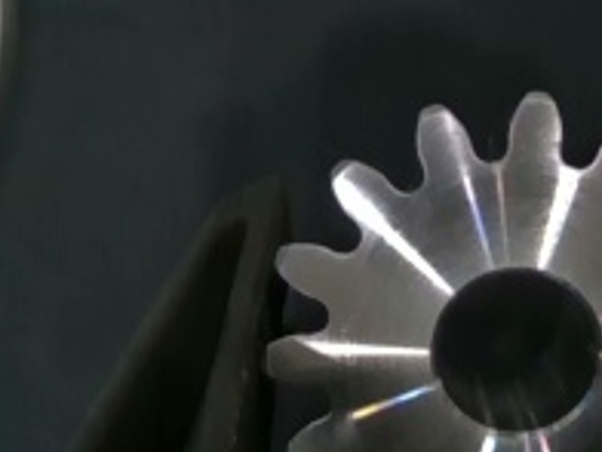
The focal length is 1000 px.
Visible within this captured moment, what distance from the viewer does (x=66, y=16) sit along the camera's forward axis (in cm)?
17.8

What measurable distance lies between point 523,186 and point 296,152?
0.085 metres

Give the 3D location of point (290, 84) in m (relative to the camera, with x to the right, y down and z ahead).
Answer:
(-0.001, -0.024, 0.175)

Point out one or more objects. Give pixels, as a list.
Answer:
- larger gear (517, 342)

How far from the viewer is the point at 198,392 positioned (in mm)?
91

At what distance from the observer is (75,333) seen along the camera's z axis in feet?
0.602

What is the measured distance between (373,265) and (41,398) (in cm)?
10.8

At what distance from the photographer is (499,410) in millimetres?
91

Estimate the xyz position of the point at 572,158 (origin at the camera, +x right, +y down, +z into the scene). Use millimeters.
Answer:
(48, -12, 171)

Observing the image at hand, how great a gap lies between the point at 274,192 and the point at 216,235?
1.1 centimetres

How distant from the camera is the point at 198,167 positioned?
0.584ft

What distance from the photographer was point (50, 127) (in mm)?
180

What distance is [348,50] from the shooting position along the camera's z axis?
17.4 centimetres

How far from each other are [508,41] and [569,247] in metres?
0.086

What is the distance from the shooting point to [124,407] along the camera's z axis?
86 mm
